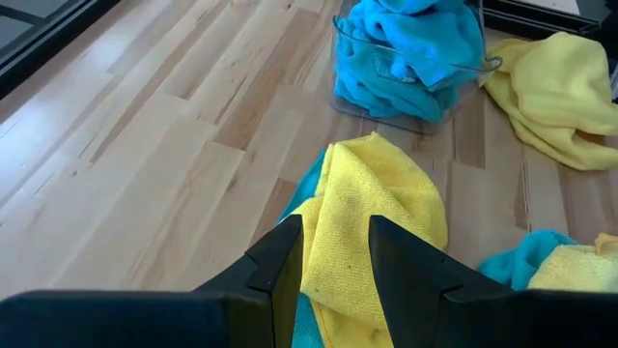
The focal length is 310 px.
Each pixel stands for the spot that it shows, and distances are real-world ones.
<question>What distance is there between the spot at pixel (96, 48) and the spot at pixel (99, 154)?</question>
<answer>17.5 cm</answer>
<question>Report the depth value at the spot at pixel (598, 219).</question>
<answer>34.0 cm</answer>
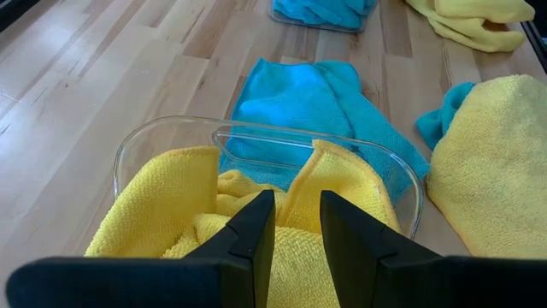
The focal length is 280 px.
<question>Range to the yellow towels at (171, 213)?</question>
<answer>16.1 cm</answer>
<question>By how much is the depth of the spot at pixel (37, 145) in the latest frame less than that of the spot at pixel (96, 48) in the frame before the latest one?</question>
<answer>12.8 cm</answer>
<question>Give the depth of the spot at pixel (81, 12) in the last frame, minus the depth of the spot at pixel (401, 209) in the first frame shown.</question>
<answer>14.9 cm</answer>
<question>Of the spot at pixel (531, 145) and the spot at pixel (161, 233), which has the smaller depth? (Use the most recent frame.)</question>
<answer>The spot at pixel (161, 233)</answer>
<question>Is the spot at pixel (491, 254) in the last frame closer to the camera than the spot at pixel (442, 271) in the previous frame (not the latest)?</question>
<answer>No</answer>
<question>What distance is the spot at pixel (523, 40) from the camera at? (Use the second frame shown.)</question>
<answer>39.2 cm</answer>
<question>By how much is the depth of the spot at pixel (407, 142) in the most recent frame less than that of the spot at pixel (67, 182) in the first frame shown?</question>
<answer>4.7 cm</answer>
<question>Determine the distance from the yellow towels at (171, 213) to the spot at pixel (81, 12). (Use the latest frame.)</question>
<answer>39.4 cm</answer>
